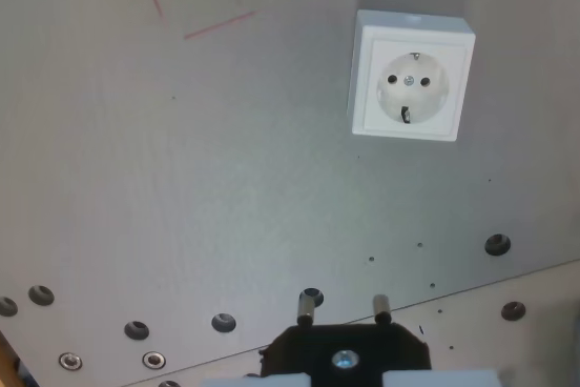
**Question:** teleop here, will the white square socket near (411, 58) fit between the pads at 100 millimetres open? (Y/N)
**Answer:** Y

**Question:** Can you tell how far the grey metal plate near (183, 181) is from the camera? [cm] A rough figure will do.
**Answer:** 43 centimetres

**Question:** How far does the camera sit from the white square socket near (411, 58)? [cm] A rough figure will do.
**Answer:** 35 centimetres

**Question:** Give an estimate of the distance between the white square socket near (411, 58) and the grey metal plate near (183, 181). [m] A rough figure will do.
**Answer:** 0.18 metres

